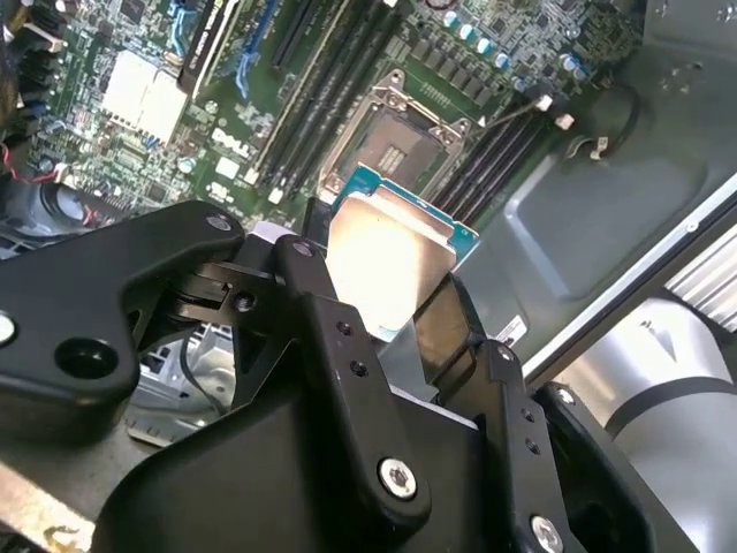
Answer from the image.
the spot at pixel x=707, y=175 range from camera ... 19.8 cm
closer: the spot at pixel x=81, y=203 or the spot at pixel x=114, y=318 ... the spot at pixel x=114, y=318
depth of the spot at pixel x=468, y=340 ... 12.7 cm
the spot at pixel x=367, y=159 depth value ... 32.1 cm
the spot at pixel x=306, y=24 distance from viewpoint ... 27.6 cm
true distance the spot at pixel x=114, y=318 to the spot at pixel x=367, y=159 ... 27.2 cm
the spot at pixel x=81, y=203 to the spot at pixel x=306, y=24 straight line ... 20.8 cm
